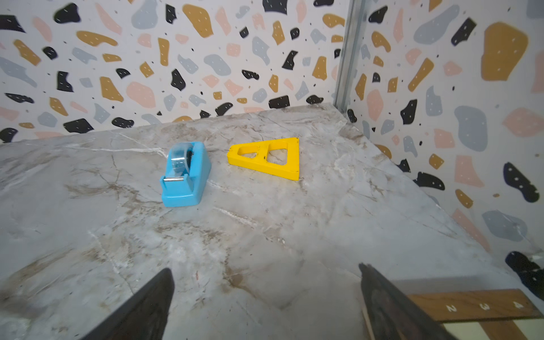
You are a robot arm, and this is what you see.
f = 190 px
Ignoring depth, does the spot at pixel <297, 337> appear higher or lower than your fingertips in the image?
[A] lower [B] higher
A
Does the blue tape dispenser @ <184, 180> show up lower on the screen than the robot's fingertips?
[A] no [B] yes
A
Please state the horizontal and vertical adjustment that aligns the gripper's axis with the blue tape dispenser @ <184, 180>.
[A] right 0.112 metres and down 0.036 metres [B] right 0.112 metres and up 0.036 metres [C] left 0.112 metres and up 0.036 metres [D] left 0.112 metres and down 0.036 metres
D
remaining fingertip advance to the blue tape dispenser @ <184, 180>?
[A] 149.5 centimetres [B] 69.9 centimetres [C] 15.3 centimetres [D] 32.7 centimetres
C
